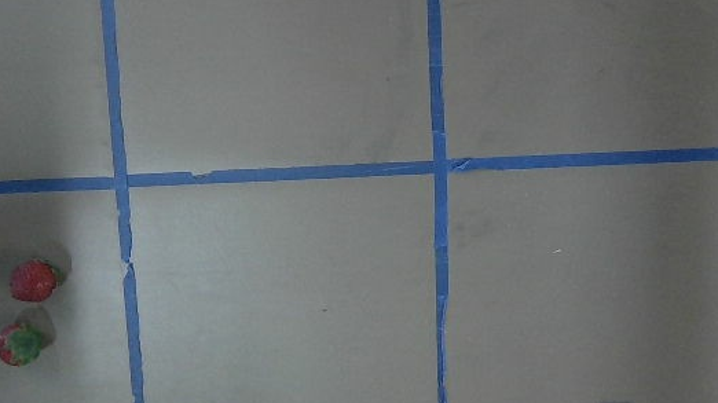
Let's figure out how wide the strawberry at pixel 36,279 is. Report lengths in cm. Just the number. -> 3.0
